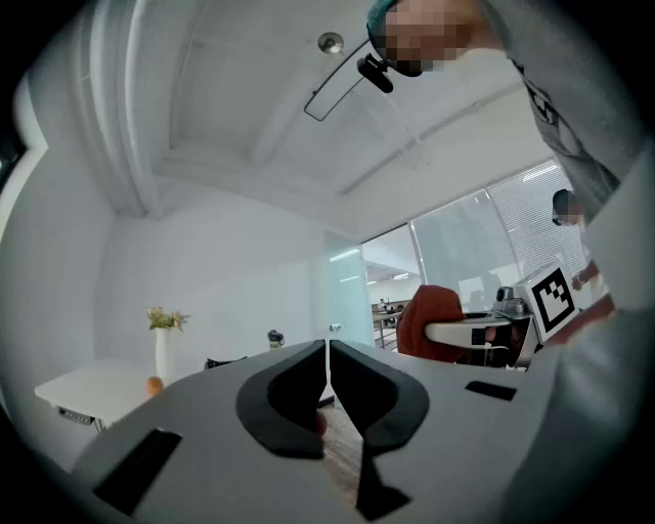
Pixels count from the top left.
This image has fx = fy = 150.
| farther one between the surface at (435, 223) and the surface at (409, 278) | The surface at (409, 278). |
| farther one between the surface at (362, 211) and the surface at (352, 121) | The surface at (362, 211). |
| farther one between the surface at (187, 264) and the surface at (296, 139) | The surface at (296, 139). |
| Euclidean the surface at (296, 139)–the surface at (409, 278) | 343 centimetres. |
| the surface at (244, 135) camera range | 163 centimetres. |
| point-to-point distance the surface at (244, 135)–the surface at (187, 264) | 186 centimetres. |
